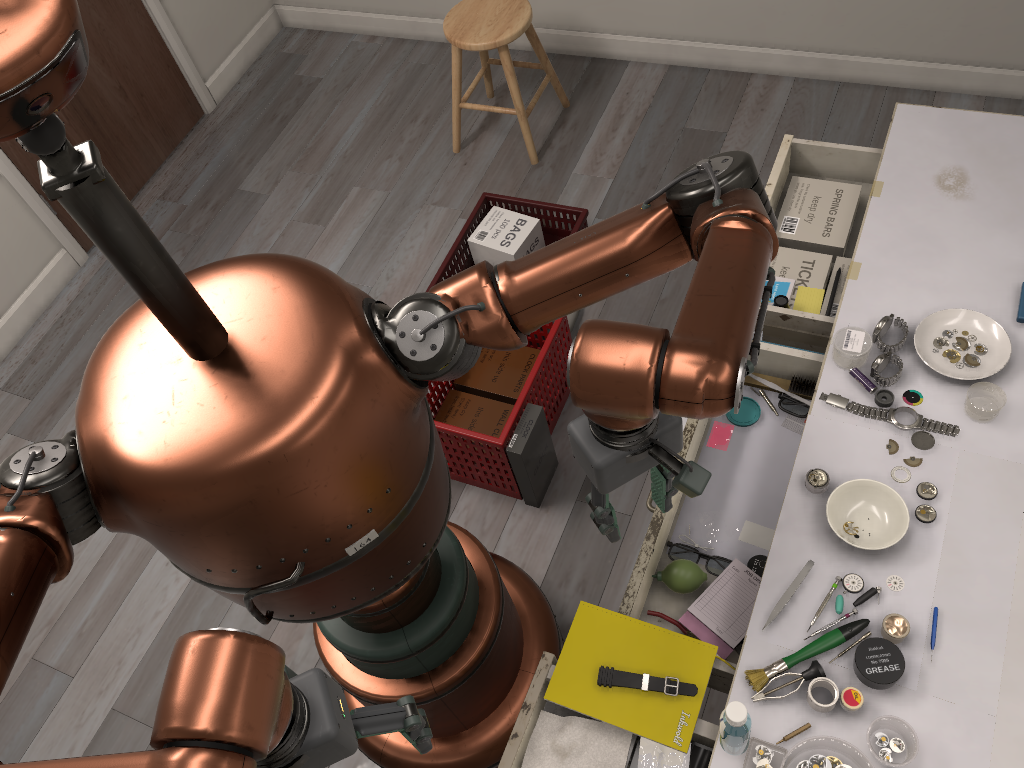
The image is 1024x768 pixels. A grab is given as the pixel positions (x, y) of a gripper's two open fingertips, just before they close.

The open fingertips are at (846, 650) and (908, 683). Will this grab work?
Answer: Yes

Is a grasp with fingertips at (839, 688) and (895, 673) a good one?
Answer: No

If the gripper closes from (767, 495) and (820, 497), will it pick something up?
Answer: No

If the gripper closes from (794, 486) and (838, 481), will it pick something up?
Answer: Yes

